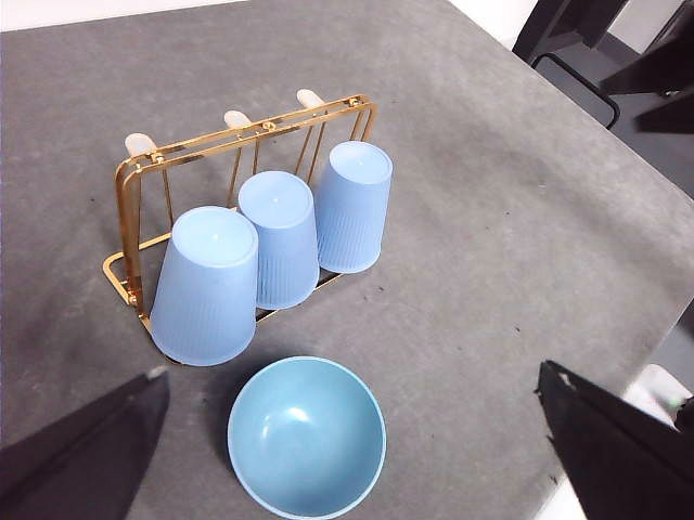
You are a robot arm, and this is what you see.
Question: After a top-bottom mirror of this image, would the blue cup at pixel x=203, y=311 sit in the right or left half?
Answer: left

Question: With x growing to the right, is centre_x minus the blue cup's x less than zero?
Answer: no

